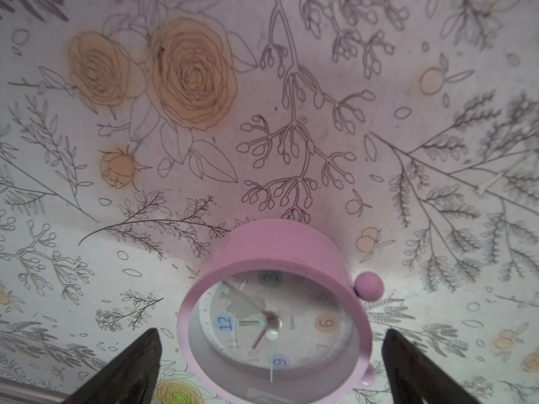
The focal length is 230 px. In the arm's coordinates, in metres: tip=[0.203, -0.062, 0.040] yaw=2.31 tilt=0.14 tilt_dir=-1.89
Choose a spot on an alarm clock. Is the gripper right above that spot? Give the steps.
Alarm clock: at (273, 330)
Going straight down, the gripper lands at: (275, 315)
Error right in the image ~ 0.000 m
Error up in the image ~ -0.005 m
Image right, in the arm's axes = (cos(yaw), sin(yaw)) = (cos(2.31), sin(2.31)) = (-0.674, 0.739)
Image up, in the arm's axes = (-sin(yaw), cos(yaw)) = (-0.739, -0.674)
Move = error right * image right + error up * image up = 0.000 * (-0.674, 0.739) + (-0.005) * (-0.739, -0.674) = (0.004, 0.003) m
New position = tip + move = (0.203, -0.062) + (0.004, 0.003) = (0.207, -0.059) m
Length of the move = sqrt(0.004**2 + 0.003**2) = 0.005 m
Lined up (within 0.02 m)? 0.005 < 0.02, so yes
